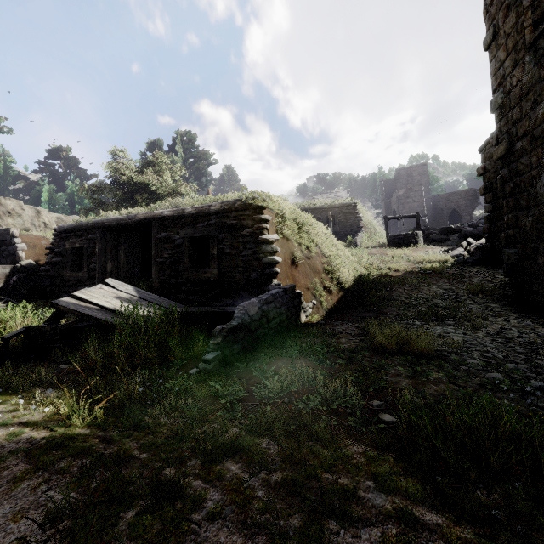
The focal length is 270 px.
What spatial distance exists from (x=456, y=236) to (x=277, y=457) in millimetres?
19354

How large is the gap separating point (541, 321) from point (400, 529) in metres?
6.98

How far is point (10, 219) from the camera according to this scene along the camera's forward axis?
17.2 metres

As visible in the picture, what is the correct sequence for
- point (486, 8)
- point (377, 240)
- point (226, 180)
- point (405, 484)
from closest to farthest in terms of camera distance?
1. point (405, 484)
2. point (486, 8)
3. point (377, 240)
4. point (226, 180)

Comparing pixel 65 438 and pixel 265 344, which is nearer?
pixel 65 438

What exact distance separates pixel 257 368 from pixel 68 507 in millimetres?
2336

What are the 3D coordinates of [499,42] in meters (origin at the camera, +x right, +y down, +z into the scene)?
(5.78, -5.84, 6.91)

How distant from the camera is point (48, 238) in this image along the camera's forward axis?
38.4 ft

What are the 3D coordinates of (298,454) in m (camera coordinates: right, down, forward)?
(0.19, 1.29, 1.93)

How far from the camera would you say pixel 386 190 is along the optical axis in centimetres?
4469

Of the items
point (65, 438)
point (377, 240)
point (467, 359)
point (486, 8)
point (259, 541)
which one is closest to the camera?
point (259, 541)

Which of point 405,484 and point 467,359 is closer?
point 405,484

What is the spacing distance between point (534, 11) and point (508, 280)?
7146mm

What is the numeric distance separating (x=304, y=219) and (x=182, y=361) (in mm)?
5507

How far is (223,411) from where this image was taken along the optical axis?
2771mm

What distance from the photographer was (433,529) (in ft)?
4.73

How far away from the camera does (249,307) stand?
444cm

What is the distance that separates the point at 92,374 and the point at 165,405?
1.60 metres

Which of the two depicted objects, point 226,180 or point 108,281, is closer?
point 108,281

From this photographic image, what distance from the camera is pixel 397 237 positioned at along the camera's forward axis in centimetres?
1631

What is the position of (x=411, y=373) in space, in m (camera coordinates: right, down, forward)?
(1.79, 1.30, 3.47)

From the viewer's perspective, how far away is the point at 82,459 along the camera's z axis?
1976 millimetres

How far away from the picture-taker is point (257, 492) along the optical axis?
168 cm
